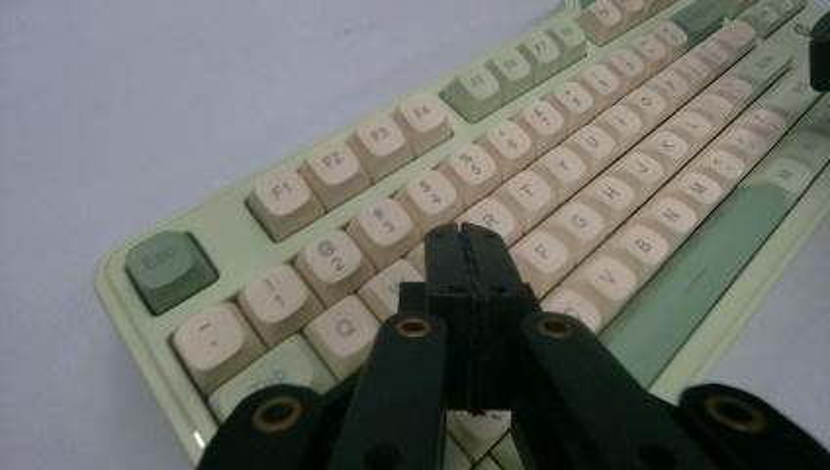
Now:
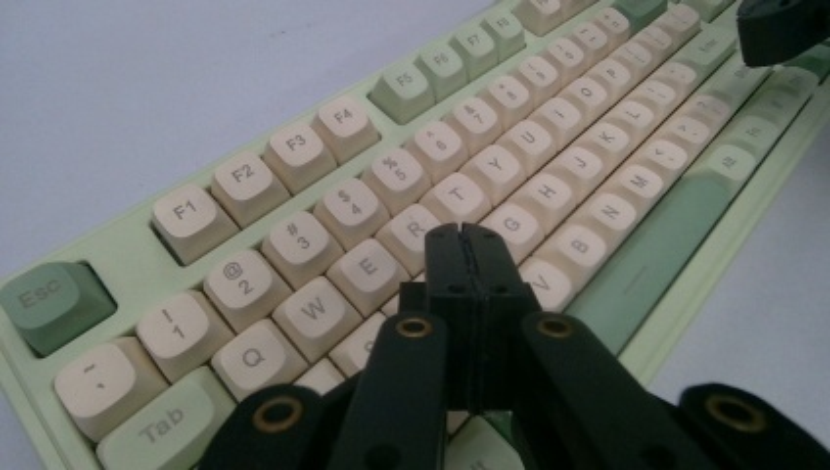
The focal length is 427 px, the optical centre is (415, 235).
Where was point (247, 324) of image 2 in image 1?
[338, 298]
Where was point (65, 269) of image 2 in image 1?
[179, 237]
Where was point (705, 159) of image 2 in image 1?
[762, 171]
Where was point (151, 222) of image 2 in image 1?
[247, 200]
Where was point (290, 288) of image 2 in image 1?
[374, 268]
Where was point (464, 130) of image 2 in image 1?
[533, 131]
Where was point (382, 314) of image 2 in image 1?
hidden
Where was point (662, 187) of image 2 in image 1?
[721, 194]
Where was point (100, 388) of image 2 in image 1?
[214, 345]
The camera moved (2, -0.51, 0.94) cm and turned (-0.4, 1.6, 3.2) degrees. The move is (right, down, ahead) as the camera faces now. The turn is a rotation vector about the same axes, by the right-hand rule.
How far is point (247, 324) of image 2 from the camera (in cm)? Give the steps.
Same point in image 1: (338, 298)
Lens distortion: small
Corrected for the turn = (338, 298) rotated by (0.4, -1.6, -3.2) degrees = (329, 300)
Parallax in x = 329 - 247 = 82 px
Pixels from centre = 329 - 415 = -86 px
Depth = (focal length * move right - pixels from centre * move ahead) / parallax = (427 * 2 - (-86) * 0.94) / 82 = (854 - (-80.84)) / 82 = 934.84 / 82 = 11.4 cm
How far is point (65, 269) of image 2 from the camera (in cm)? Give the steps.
Same point in image 1: (179, 237)
Lens distortion: small
Corrected for the turn = (179, 237) rotated by (0.4, -1.6, -3.2) degrees = (164, 248)
Parallax in x = 164 - 65 = 99 px
Pixels from centre = 164 - 415 = -251 px
Depth = (focal length * move right - pixels from centre * move ahead) / parallax = (427 * 2 - (-251) * 0.94) / 99 = (854 - (-235.94)) / 99 = 1089.94 / 99 = 11.0 cm
